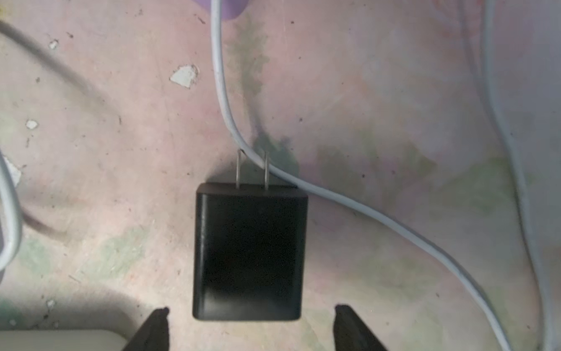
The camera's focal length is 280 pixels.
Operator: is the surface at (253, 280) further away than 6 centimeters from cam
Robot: Yes
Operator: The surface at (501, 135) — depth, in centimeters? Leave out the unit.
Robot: 16.5
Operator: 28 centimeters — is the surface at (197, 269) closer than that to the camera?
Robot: Yes
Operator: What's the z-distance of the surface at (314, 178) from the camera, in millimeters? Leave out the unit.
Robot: 148
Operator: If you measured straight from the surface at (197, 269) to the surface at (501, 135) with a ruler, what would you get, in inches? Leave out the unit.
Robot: 6.6
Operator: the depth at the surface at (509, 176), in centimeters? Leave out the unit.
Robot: 16.9
